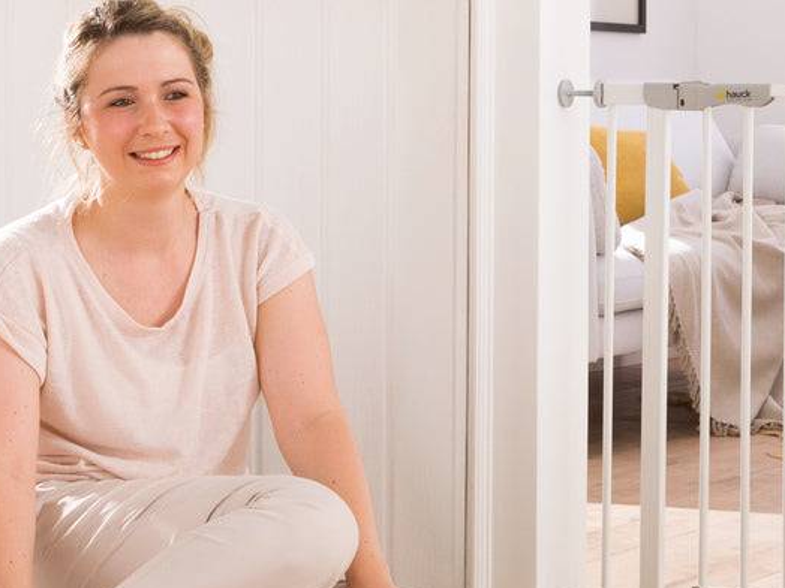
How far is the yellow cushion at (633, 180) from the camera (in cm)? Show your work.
Opposite edges: (595, 125), (629, 222)
True size ≈ 29.6 cm
Size in pixels = √((629 − 595)² + (222 − 125)²) = 103 px
Focal length ≈ 1930 px
Depth = focal length × true size ÷ size in pixels = 1930 × 29.6 ÷ 103 = 554.6 cm
